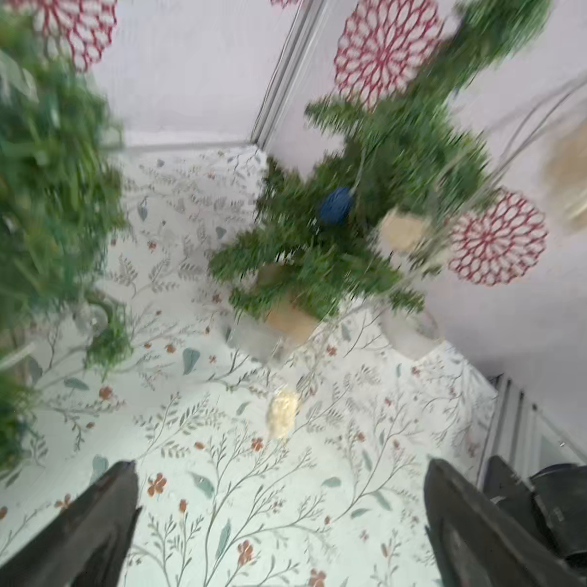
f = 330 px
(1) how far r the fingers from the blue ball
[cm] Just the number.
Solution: 24.1
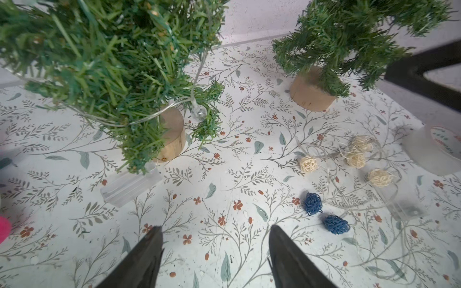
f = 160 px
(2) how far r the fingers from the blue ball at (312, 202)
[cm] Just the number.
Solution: 24.1
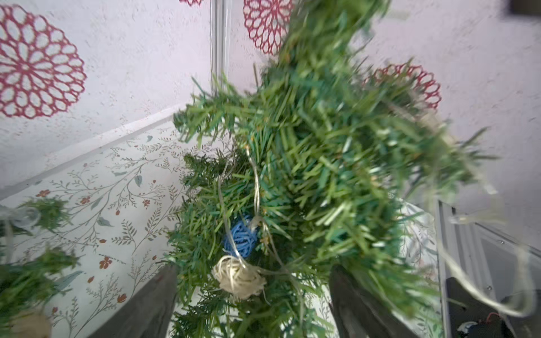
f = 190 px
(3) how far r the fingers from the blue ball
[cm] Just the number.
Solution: 2.6
